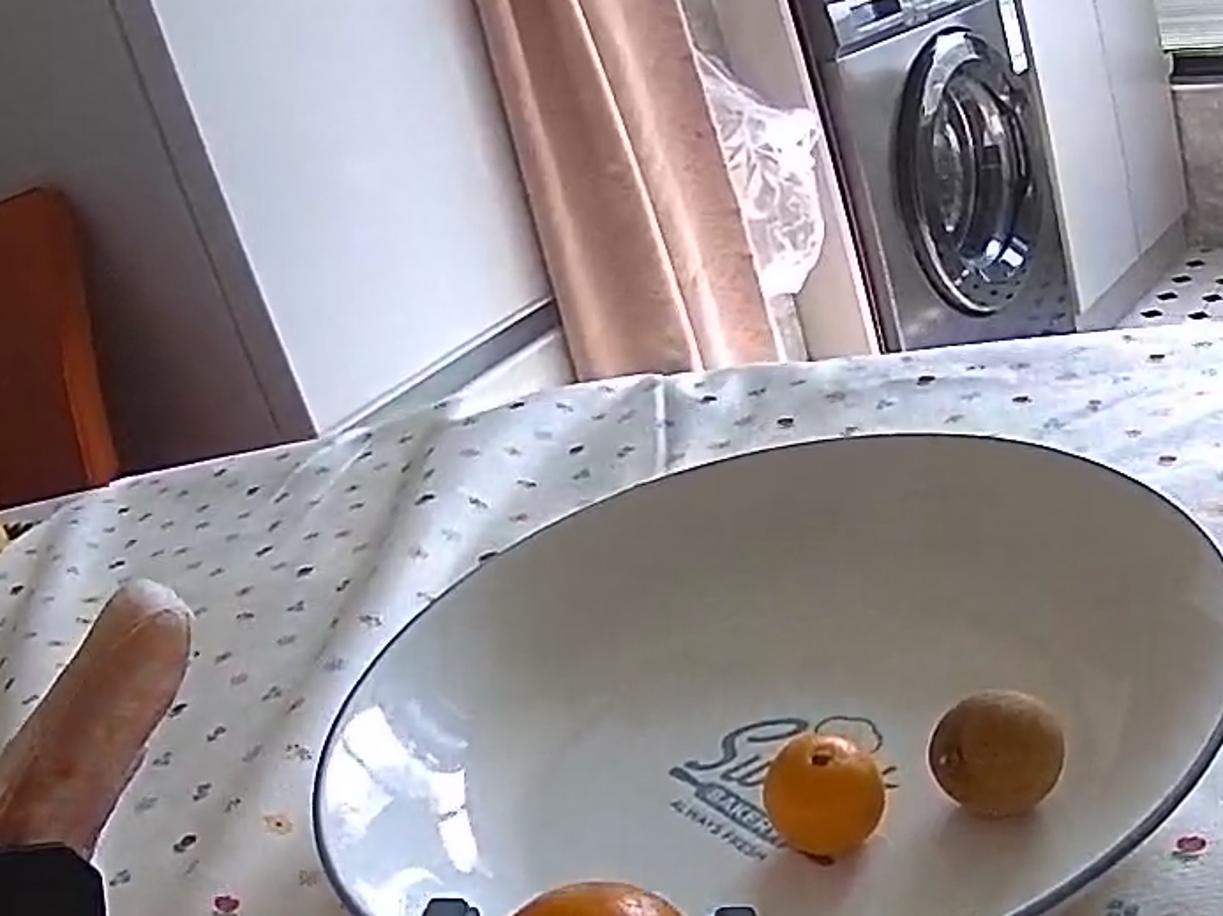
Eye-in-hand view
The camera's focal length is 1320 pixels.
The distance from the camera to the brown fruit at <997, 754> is 25.3cm.
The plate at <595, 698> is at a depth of 33.9cm.
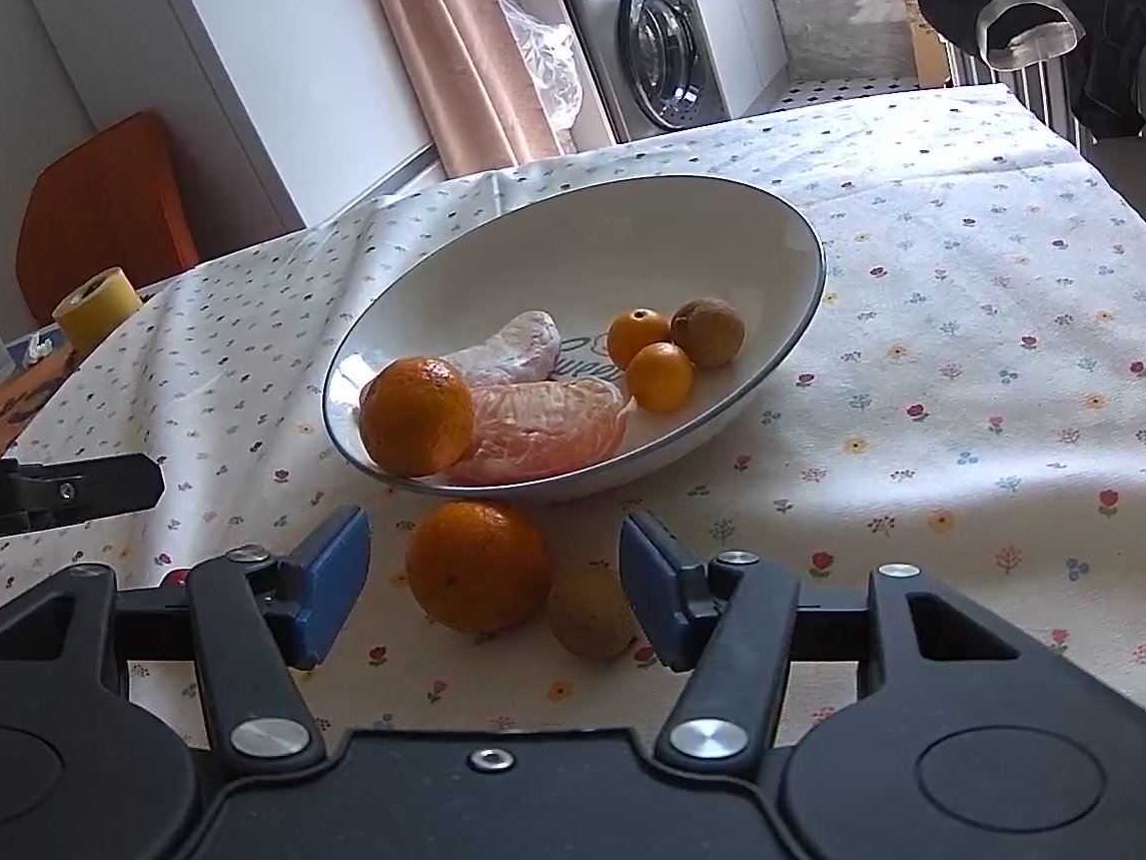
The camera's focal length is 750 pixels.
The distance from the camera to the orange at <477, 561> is 20.3cm.
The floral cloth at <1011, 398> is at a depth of 20.4cm.
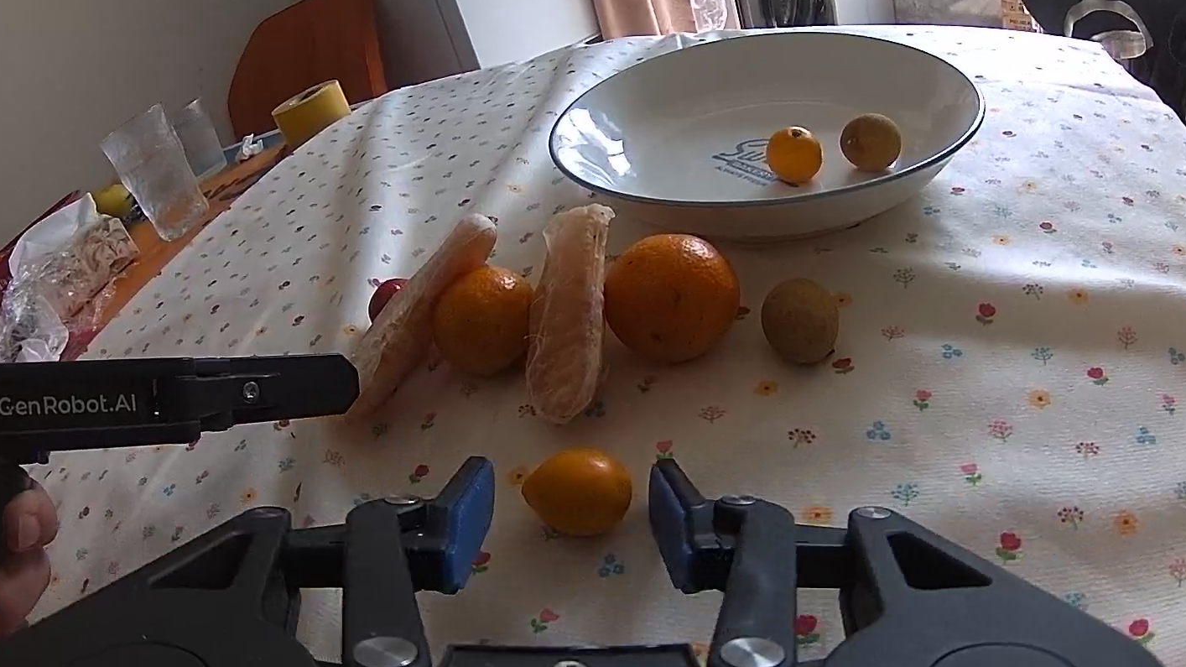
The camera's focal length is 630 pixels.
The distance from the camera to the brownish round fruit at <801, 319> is 18.1cm.
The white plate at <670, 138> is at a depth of 32.3cm.
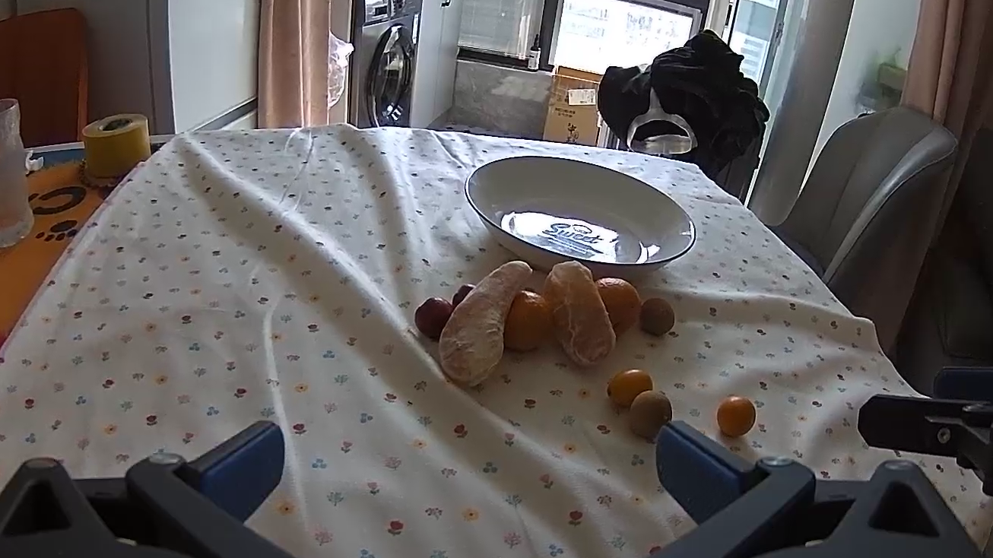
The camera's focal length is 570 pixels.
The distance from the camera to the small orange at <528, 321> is 35.0cm.
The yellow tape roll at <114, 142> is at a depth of 50.4cm.
